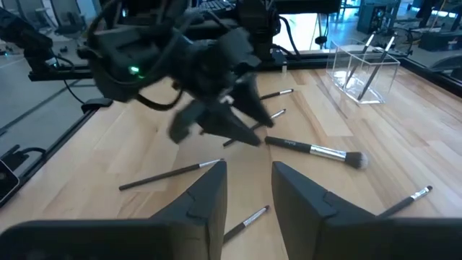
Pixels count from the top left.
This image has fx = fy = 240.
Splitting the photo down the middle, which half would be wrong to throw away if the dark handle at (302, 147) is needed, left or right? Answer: right
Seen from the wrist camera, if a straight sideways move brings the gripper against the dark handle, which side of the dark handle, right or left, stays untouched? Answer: right
